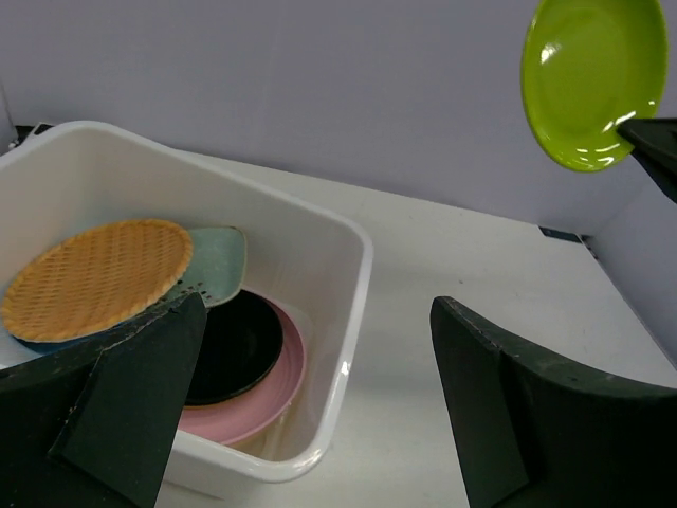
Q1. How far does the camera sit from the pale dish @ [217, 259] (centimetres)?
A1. About 43.5 centimetres.

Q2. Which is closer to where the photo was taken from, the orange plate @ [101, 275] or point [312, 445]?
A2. Point [312, 445].

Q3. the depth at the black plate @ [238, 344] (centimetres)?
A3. About 41.8 centimetres.

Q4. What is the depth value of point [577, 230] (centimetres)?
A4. About 95.8 centimetres.

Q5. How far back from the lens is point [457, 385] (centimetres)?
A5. About 11.9 centimetres.

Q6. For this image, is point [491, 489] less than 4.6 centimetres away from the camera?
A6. No.

